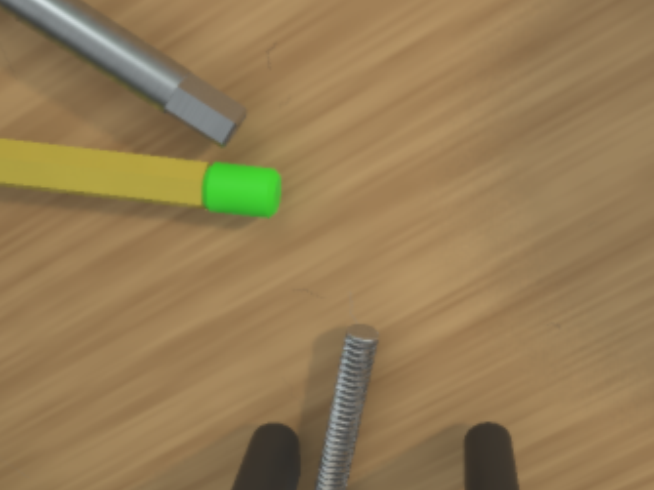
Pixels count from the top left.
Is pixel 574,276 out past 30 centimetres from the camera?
No
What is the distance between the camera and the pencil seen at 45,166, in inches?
It's 5.1 inches away.
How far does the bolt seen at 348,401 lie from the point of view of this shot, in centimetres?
13.9 centimetres from the camera.
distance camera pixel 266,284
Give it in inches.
About 5.5 inches.
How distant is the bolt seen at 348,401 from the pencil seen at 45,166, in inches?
That's roughly 2.4 inches.
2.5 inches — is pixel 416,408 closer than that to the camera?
No
